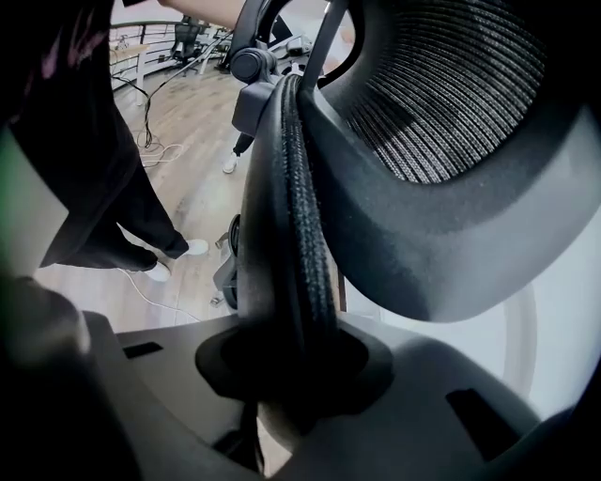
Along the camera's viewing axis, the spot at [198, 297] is 75.4 centimeters out.
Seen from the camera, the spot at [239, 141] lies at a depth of 107.5 centimeters.
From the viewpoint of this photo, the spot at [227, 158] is 124.4 centimeters away.
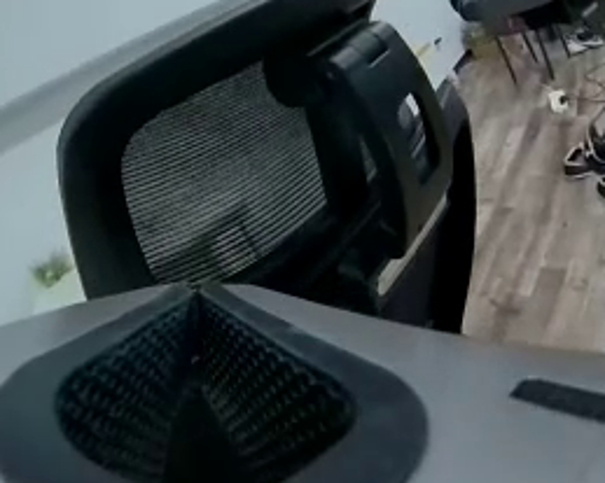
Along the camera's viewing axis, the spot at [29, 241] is 125.1 centimeters out.
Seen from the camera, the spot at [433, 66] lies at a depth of 294.7 centimeters.
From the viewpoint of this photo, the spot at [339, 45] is 18.2 centimeters away.
